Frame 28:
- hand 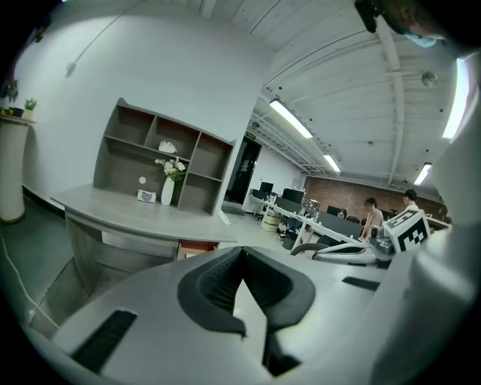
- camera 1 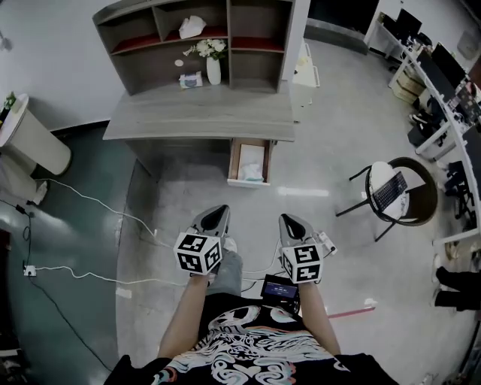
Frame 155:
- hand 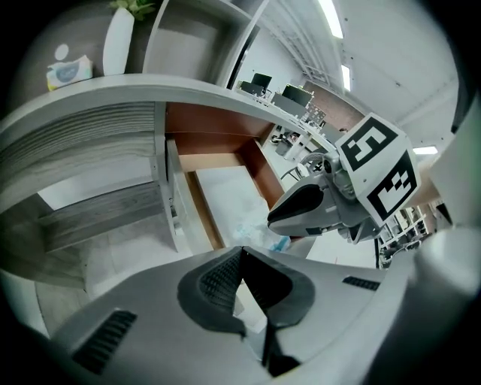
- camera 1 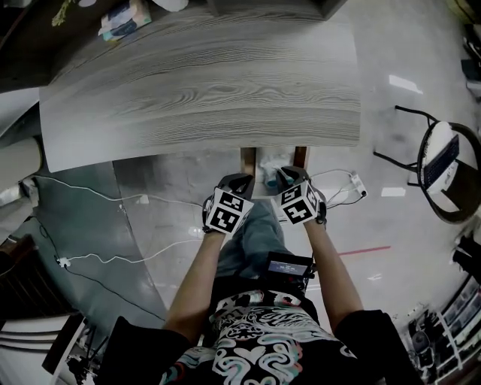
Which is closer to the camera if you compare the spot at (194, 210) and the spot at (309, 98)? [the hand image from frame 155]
The spot at (194, 210), it seems.
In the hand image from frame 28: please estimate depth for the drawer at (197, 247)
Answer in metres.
0.566 m or so.
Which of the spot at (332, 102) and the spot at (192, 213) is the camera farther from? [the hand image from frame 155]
That's the spot at (332, 102).
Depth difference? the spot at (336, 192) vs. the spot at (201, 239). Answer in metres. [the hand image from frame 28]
Roughly 3.468 m.
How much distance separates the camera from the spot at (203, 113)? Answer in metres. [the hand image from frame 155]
The depth is 0.125 m.
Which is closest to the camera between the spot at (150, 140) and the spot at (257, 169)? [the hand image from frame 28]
The spot at (150, 140) sits closer.
